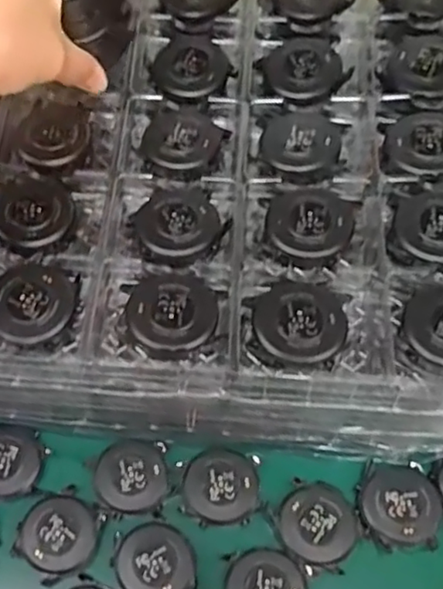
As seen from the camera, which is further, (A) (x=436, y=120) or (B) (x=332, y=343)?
(A) (x=436, y=120)

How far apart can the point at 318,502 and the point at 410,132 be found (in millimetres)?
214

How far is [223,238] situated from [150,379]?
94 millimetres

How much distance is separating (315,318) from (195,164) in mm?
119

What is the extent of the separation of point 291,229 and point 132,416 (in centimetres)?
13.2

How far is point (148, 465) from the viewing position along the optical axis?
1.142 ft

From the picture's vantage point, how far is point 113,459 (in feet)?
1.145

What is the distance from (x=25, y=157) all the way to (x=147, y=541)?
23.1cm

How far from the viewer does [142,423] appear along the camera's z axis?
1.094ft

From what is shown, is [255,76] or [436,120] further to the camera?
[255,76]

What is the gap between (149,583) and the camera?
314 mm

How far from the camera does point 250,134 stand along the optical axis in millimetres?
376

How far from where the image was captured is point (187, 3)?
1.347 ft

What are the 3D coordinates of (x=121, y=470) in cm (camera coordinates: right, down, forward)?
(-5.9, 10.4, 34.5)

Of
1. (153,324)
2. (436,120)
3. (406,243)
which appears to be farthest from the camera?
(436,120)

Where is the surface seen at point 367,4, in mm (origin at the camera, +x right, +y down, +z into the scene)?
(88, -176, 409)

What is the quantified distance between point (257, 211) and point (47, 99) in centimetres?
14.6

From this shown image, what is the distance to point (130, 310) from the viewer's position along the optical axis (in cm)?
29.9

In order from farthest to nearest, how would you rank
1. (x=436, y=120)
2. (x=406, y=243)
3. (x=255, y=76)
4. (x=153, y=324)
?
1. (x=255, y=76)
2. (x=436, y=120)
3. (x=406, y=243)
4. (x=153, y=324)

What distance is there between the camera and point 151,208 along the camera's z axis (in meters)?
0.334

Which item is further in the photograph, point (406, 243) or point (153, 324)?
point (406, 243)

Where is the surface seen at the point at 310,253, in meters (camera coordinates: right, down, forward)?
(0.045, -0.020, 0.323)

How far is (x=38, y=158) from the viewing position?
357 mm
